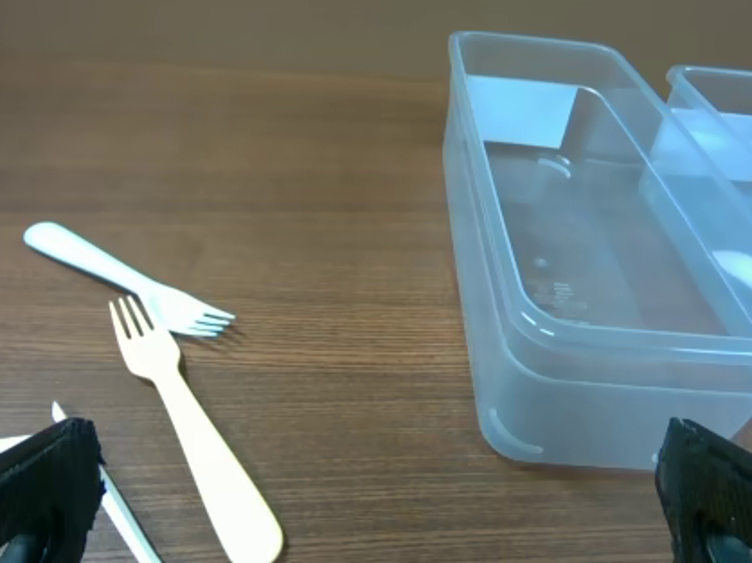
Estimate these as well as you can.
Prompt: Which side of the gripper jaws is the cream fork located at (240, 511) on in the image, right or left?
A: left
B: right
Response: A

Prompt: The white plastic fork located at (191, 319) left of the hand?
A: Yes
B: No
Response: A

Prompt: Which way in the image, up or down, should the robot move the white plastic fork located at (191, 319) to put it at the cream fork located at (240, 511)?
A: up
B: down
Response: B

